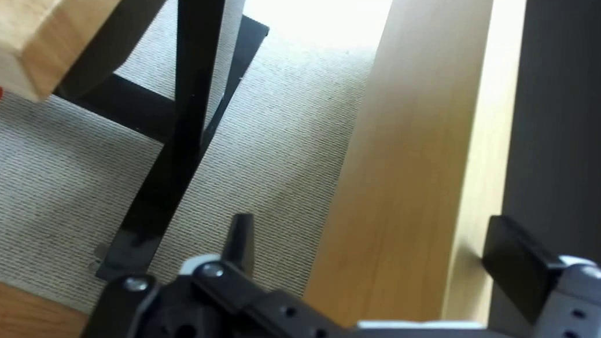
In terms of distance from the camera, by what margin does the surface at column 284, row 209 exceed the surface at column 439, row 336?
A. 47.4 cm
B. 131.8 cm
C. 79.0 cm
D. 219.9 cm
C. 79.0 cm
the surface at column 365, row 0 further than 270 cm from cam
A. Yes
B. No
B. No
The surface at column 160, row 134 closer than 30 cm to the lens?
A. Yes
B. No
B. No
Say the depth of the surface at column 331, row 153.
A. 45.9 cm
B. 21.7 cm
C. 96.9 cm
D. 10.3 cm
C. 96.9 cm
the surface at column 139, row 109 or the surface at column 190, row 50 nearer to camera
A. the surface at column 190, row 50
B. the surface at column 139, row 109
A. the surface at column 190, row 50
